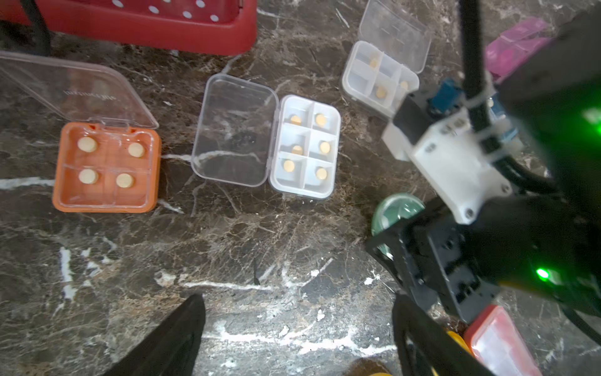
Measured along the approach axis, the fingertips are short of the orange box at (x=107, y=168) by 9.8cm.
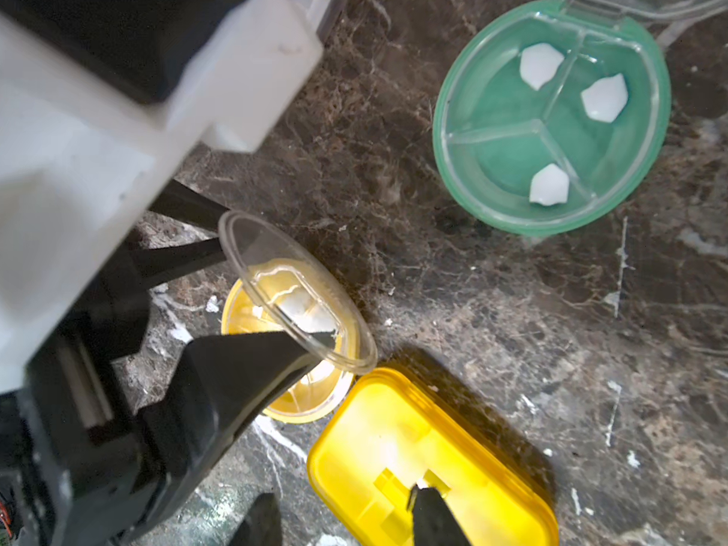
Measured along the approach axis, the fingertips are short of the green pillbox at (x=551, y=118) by 9.8cm.
